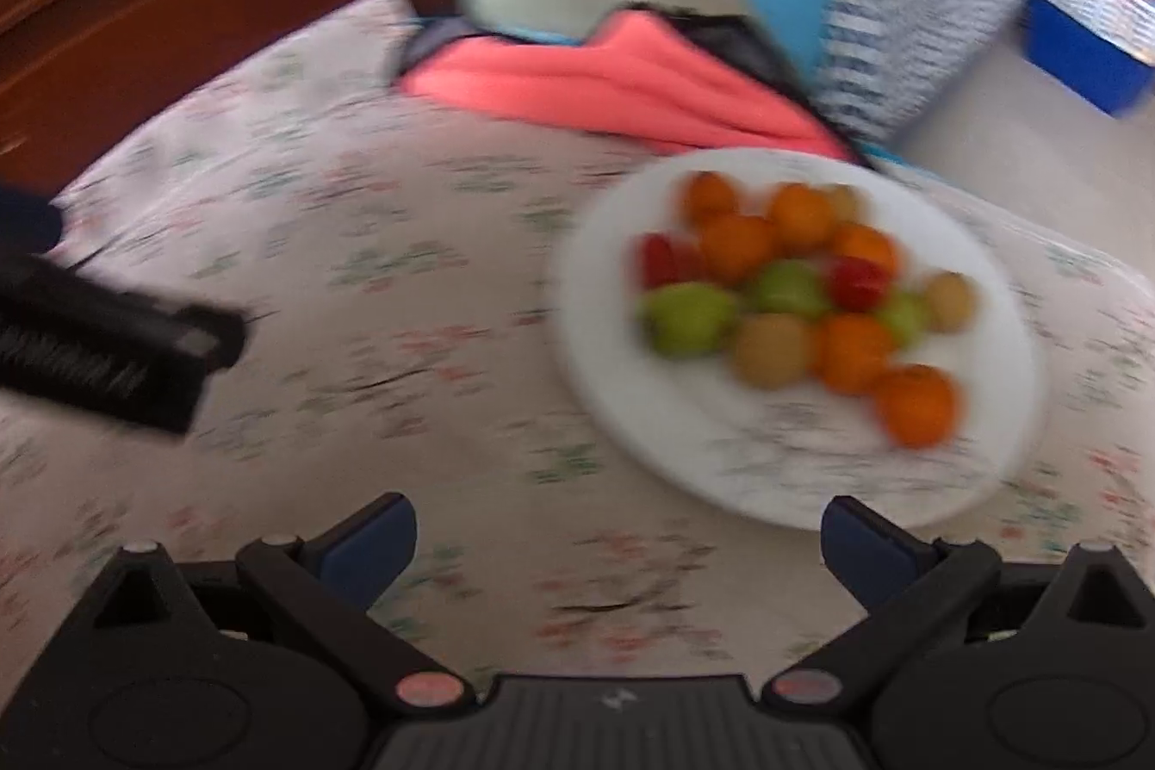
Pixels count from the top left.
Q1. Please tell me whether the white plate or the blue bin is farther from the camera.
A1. The blue bin.

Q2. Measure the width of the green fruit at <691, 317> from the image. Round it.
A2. 3 centimeters.

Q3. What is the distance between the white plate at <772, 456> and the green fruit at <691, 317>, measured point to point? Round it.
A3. 5 centimeters.

